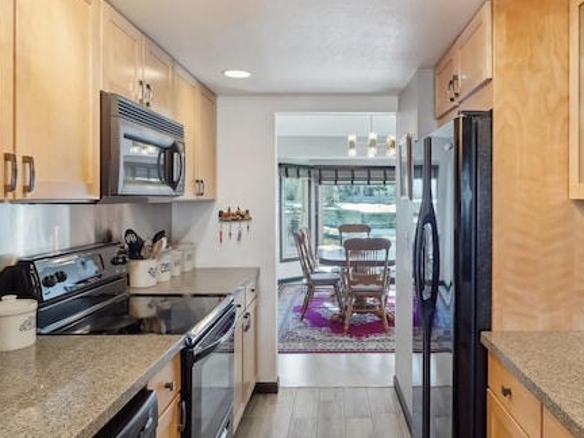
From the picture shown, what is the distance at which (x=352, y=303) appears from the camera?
16.0 ft

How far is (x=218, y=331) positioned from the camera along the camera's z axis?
209 cm

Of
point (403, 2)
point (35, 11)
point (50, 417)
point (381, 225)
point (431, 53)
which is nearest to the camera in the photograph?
point (50, 417)

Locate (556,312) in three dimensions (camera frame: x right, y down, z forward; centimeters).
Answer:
(100, 36, 165)

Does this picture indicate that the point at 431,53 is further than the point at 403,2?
Yes

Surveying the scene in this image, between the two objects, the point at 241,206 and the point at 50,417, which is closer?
the point at 50,417

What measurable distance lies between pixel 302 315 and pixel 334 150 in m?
2.79

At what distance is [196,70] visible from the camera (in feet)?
9.05

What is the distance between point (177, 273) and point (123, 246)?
61 centimetres

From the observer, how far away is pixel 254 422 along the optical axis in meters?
2.96

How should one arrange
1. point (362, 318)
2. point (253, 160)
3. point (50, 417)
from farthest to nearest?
point (362, 318)
point (253, 160)
point (50, 417)

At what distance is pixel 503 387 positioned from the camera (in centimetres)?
148

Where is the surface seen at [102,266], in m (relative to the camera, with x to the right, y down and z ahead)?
(-0.87, 0.22, 2.25)

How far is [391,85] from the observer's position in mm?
3009

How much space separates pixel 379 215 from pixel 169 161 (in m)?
6.10

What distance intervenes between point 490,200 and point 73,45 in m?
1.54

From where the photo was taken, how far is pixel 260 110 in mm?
3386

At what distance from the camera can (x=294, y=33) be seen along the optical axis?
205 centimetres

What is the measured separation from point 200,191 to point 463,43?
5.85 ft

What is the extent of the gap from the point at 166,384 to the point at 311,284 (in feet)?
13.0

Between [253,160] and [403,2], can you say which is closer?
[403,2]

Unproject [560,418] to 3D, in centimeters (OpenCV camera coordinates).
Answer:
(64, 48, 105)

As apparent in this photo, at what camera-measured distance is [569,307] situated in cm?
165
